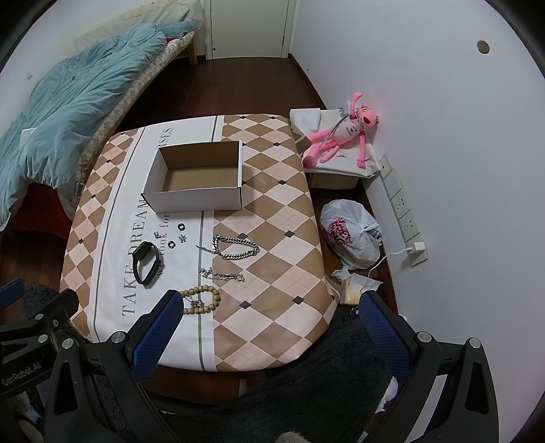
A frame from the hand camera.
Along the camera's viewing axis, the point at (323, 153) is 847 millimeters out.
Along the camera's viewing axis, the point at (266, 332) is 296 millimeters out.
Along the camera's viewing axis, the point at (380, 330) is 81 millimeters out.
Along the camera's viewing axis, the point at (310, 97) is 1421 millimeters out.
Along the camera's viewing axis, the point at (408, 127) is 551 millimeters out.
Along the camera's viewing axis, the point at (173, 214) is 382 millimeters out.
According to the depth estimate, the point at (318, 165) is 786 millimeters from the camera.
